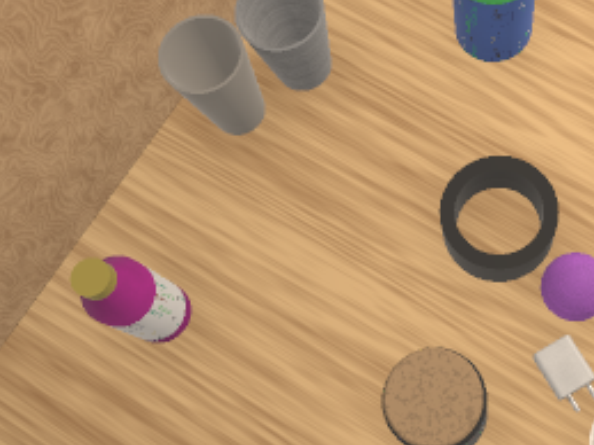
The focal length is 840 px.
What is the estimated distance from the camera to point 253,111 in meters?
0.794

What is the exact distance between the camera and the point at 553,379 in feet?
2.224

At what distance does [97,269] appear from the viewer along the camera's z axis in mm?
660

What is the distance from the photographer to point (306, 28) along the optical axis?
81.8 cm

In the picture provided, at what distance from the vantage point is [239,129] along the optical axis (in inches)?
31.96

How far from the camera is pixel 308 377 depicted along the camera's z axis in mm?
743
